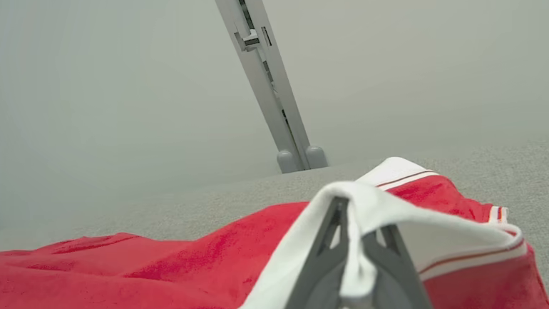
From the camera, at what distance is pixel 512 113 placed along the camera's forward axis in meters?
0.645

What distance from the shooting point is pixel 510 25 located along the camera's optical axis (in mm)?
564

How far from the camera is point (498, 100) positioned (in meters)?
0.638

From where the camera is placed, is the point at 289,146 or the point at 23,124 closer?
the point at 289,146

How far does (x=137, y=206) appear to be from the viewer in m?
0.538

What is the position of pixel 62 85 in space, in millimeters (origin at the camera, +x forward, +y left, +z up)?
(846, 445, 146)

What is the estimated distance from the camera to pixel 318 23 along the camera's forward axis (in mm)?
646

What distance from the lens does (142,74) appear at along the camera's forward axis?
2.583 ft

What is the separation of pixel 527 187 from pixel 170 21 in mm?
658

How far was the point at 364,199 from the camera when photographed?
9.3 cm

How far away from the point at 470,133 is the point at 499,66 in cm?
14.8

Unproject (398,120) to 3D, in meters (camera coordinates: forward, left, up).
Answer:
(0.710, -0.259, 0.071)

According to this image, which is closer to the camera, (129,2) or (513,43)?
(513,43)

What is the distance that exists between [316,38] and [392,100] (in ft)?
0.634

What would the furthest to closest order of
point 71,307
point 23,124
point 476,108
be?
1. point 23,124
2. point 476,108
3. point 71,307

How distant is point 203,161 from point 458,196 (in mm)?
665

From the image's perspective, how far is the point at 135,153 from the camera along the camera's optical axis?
0.911m

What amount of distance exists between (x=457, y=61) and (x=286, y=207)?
0.489m

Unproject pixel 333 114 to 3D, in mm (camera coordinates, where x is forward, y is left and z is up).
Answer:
(738, -125, 84)

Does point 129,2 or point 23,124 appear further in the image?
point 23,124

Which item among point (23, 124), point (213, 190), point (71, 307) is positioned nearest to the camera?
point (71, 307)

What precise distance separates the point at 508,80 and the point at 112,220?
2.333 feet

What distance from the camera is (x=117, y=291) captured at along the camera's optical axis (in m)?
0.259
